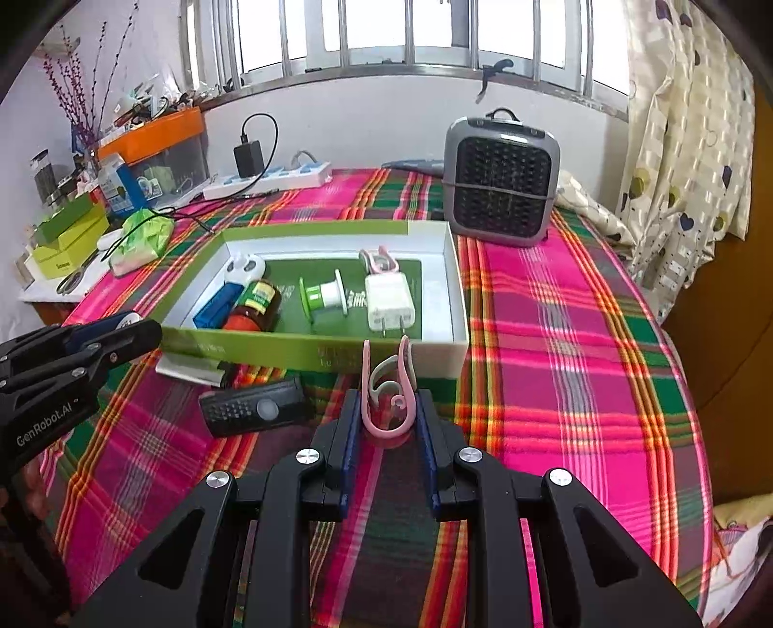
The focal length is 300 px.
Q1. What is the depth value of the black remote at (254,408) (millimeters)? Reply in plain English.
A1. Looking through the camera, the black remote at (254,408) is about 149 mm away.

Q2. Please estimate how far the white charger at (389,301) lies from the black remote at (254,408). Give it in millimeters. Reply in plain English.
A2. A straight line from the white charger at (389,301) to the black remote at (254,408) would be 113 mm long.

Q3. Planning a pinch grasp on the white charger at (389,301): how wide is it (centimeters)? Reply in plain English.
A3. The real-world width of the white charger at (389,301) is close to 3.1 cm.

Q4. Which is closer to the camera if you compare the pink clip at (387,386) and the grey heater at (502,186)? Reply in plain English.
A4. Comparing the pink clip at (387,386) and the grey heater at (502,186), the smaller distance from the camera belongs to the pink clip.

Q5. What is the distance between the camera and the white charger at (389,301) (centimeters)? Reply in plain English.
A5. The white charger at (389,301) sits 20.5 cm from the camera.

